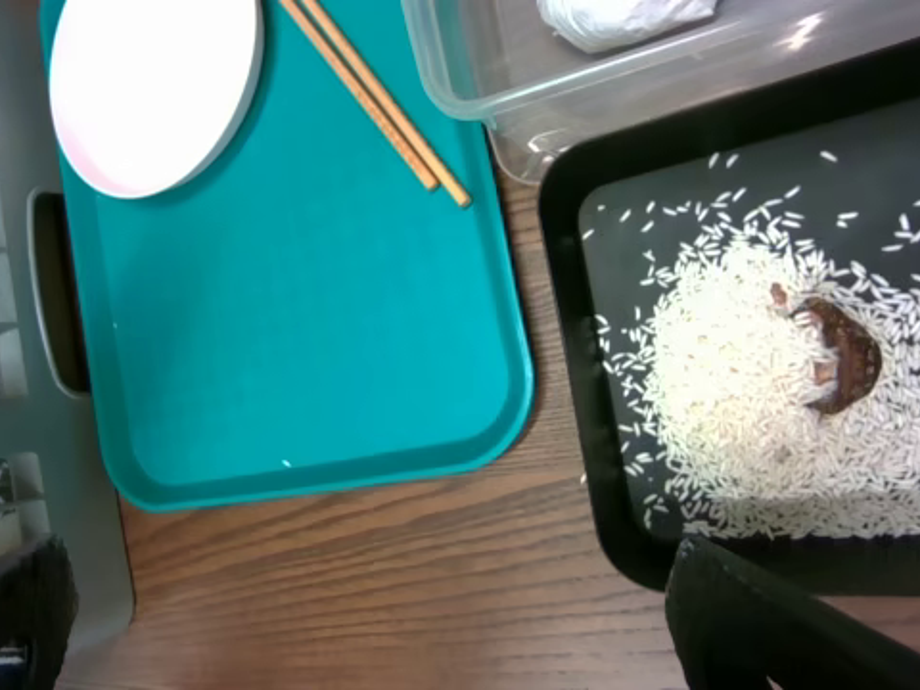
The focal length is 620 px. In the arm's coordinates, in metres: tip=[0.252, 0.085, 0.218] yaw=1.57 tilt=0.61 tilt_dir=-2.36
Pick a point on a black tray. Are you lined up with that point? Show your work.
Black tray: pixel (886, 564)
Going straight down, the gripper lands at: (576, 416)
Error right in the image ≈ 0.116 m
Error up in the image ≈ -0.050 m
Image right, in the arm's axes = (cos(yaw), sin(yaw)) = (cos(1.57), sin(1.57)) = (0.001, 1.000)
Image up, in the arm's axes = (-sin(yaw), cos(yaw)) = (-1.000, 0.001)
Move = error right × image right + error up × image up = 0.116 × (0.001, 1.000) + (-0.050) × (-1.000, 0.001) = (0.050, 0.116) m
Target = tip + move = (0.252, 0.085) + (0.050, 0.116) = (0.302, 0.201) m
Distance to move = √(0.050² + 0.116²) = 0.126 m
Lined up (within 0.02 m)? 0.126 ≥ 0.02, so no
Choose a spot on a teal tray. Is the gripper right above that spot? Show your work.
Teal tray: pixel (307, 338)
Going straight down, the gripper lands at: (576, 416)
Error right in the image ≈ -0.155 m
Error up in the image ≈ 0.034 m
Image right, in the arm's axes = (cos(yaw), sin(yaw)) = (cos(1.57), sin(1.57)) = (0.001, 1.000)
Image up, in the arm's axes = (-sin(yaw), cos(yaw)) = (-1.000, 0.001)
Move = error right × image right + error up × image up = -0.155 × (0.001, 1.000) + 0.034 × (-1.000, 0.001) = (-0.034, -0.155) m
Target = tip + move = (0.252, 0.085) + (-0.034, -0.155) = (0.218, -0.070) m
Distance to move = √((-0.034)² + (-0.155)²) = 0.159 m
Lined up (within 0.02 m)? 0.159 ≥ 0.02, so no
